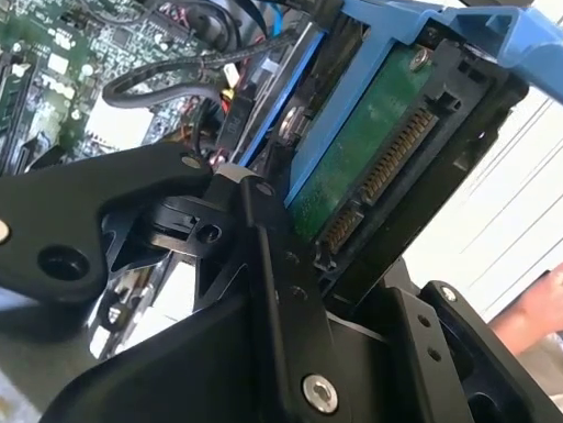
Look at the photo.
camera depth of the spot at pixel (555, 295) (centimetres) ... 59.4
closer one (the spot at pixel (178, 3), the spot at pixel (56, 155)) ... spot at pixel (178, 3)
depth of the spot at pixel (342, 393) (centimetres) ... 6.8
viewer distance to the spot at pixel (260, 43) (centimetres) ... 22.5
